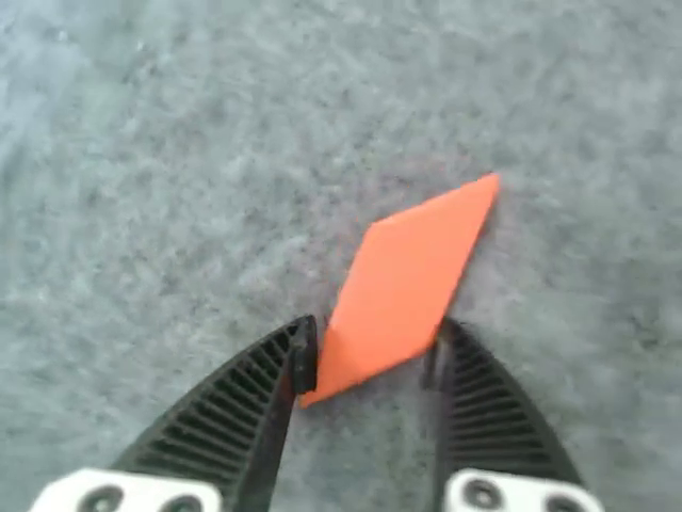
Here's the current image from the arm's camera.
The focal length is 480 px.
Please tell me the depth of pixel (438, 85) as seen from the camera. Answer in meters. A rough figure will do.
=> Around 0.13 meters.
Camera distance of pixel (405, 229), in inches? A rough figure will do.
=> Around 5 inches.
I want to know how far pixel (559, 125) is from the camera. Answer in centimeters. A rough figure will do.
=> Around 13 centimeters.
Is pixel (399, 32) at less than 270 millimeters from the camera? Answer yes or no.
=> Yes.
